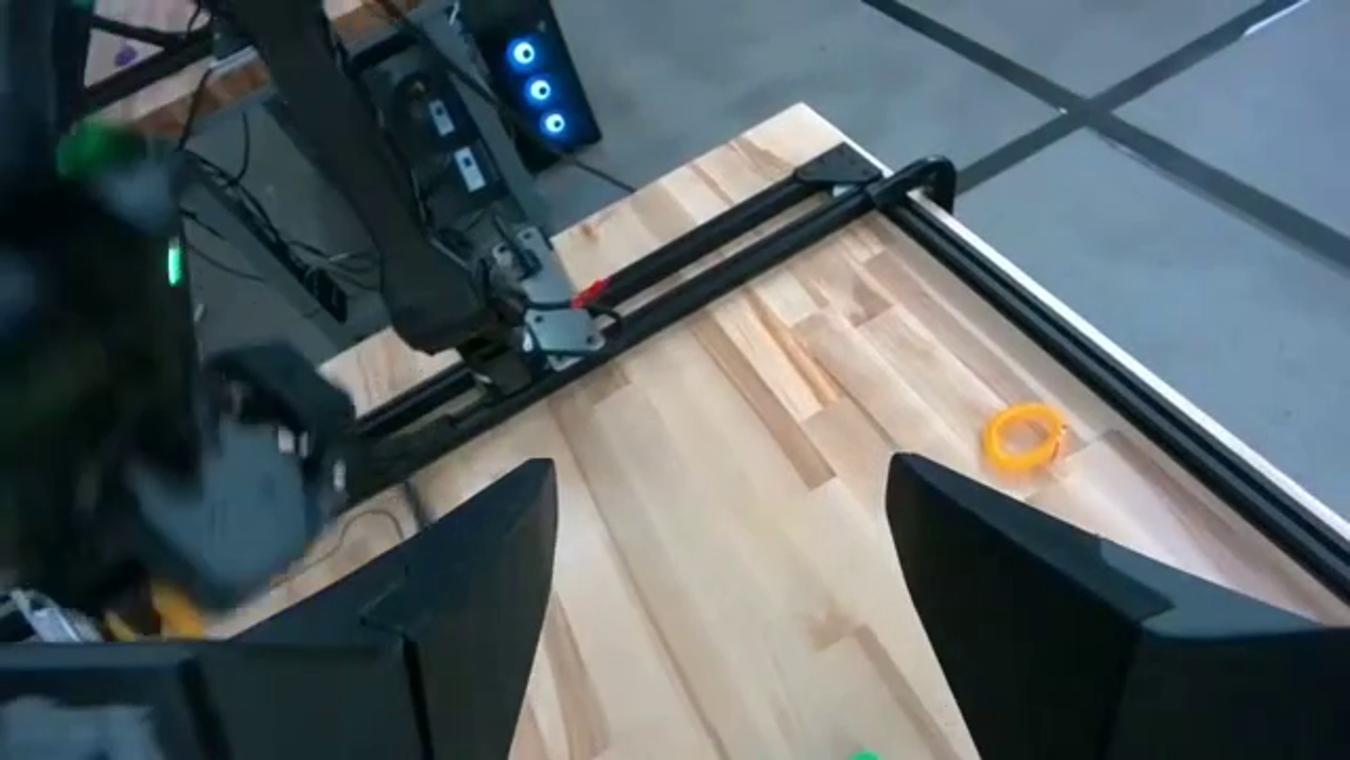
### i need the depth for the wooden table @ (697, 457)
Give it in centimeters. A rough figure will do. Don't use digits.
fifty-three centimetres

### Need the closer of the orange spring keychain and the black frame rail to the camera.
the orange spring keychain

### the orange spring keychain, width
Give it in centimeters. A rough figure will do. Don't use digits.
five centimetres

